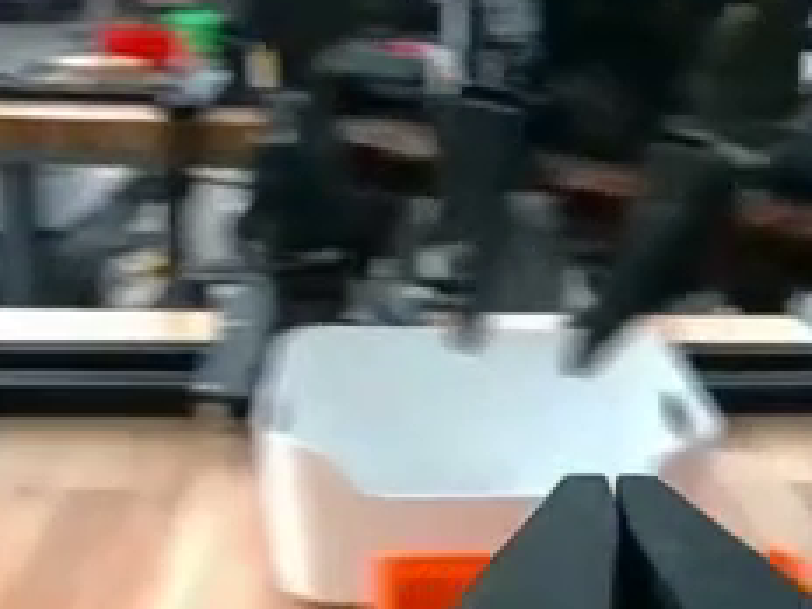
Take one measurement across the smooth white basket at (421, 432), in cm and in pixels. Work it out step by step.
Actual size ≈ 19.2 cm
Edge pixels: (257, 466), (702, 458)
Size in pixels = √((702 - 257)² + (466 - 458)²) = 445 px
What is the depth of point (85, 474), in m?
0.592
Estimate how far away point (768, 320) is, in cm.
83.9
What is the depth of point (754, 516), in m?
0.586
